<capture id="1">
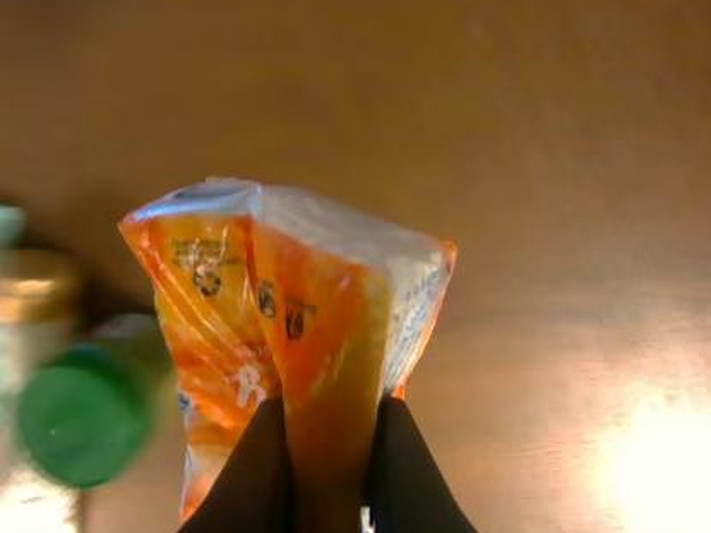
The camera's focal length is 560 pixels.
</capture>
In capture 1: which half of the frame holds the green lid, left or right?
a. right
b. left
b. left
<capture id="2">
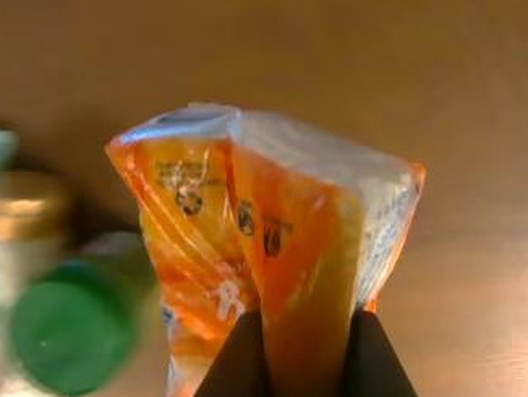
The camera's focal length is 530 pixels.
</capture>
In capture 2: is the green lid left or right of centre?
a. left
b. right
a. left
